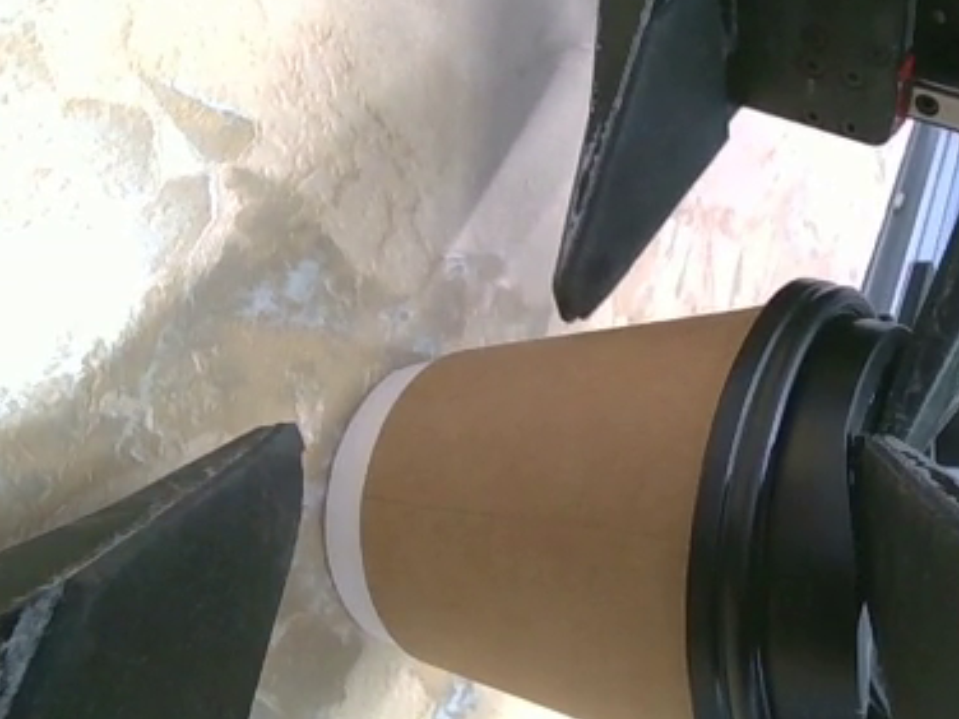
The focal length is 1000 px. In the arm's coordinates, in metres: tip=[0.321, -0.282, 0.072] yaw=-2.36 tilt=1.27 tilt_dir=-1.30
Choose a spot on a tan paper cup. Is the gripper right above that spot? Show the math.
Tan paper cup: pixel (516, 483)
Going straight down, the gripper lands at: (271, 445)
Error right in the picture ≈ 0.010 m
Error up in the picture ≈ -0.006 m
Picture right, in the arm's axes = (cos(yaw), sin(yaw)) = (cos(-2.36), sin(-2.36)) = (-0.710, -0.704)
Picture up, in the arm's axes = (-sin(yaw), cos(yaw)) = (0.704, -0.710)
Move = error right × picture right + error up × picture up = 0.010 × (-0.710, -0.704) + (-0.006) × (0.704, -0.710) = (-0.011, -0.003) m
Target = tip + move = (0.321, -0.282) + (-0.011, -0.003) = (0.310, -0.285) m
Length of the move = √((-0.011)² + (-0.003)²) = 0.011 m
Lined up (within 0.02 m)? 0.011 < 0.02, so yes
